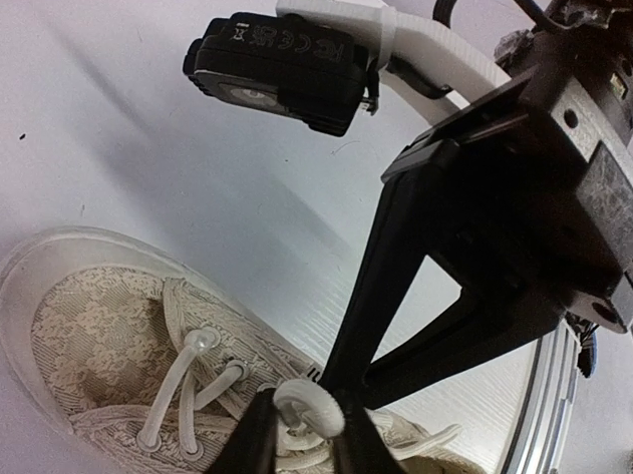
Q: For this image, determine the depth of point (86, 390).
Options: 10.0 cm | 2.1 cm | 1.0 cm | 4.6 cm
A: 10.0 cm
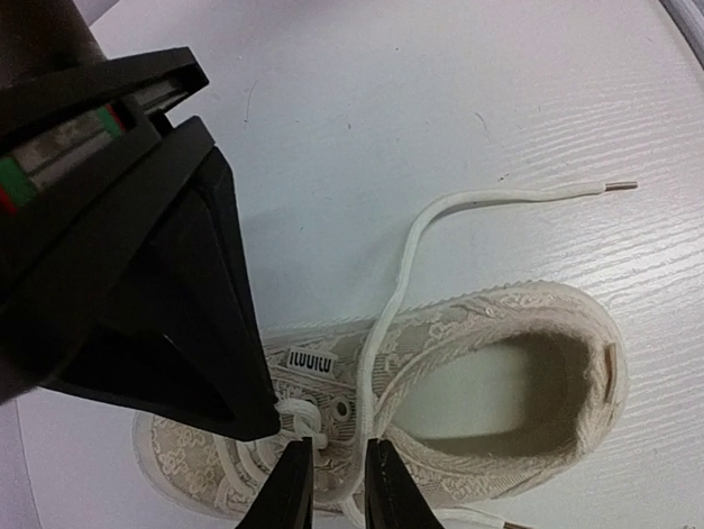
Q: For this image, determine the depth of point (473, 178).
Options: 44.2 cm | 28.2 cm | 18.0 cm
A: 18.0 cm
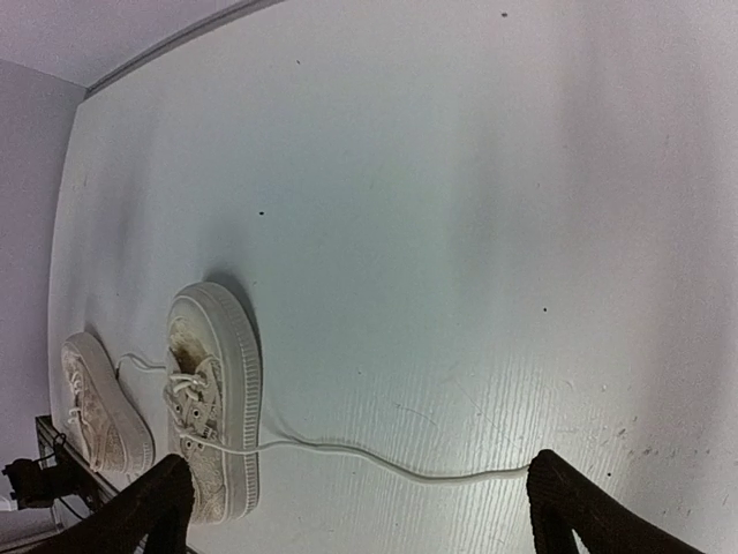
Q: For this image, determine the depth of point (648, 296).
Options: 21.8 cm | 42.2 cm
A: 21.8 cm
